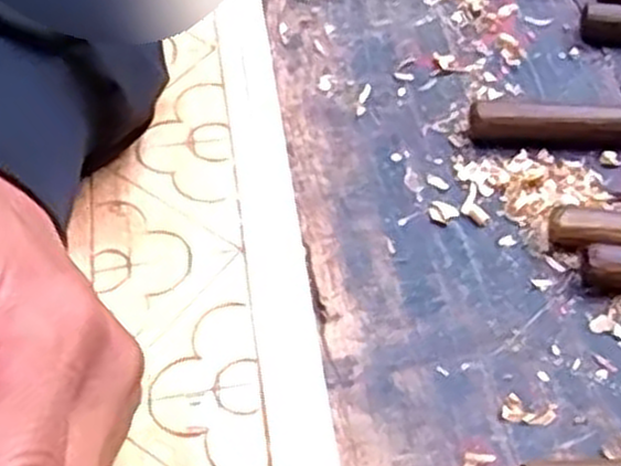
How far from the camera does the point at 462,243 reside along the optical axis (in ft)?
1.225

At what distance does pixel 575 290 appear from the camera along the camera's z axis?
356 millimetres

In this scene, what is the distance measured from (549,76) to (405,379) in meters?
0.194

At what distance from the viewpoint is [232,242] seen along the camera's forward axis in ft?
1.107

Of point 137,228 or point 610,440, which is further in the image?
point 137,228

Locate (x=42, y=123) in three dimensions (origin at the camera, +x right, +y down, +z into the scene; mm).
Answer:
(-92, -38, 323)

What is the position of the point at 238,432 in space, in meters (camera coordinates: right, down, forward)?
(-0.023, 0.065, 0.290)

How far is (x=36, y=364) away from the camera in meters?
0.215

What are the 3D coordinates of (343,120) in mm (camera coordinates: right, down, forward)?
(16, -53, 417)

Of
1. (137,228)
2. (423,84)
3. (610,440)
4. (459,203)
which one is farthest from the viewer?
(423,84)

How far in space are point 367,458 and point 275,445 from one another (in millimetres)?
43

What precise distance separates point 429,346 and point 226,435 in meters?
0.092

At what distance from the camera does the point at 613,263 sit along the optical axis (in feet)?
1.136

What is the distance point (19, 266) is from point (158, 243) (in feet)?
0.362

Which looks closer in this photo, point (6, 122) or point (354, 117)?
point (6, 122)

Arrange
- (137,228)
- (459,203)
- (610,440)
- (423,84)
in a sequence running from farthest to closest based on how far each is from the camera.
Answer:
1. (423,84)
2. (459,203)
3. (137,228)
4. (610,440)

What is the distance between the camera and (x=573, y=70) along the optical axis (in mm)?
443

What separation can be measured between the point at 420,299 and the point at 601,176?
0.365 feet

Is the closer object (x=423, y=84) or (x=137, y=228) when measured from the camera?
(x=137, y=228)

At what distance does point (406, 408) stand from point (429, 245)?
78mm

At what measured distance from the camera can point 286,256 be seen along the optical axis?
33.4 cm

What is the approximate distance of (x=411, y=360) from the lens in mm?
337

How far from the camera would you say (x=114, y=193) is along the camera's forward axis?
1.166 feet
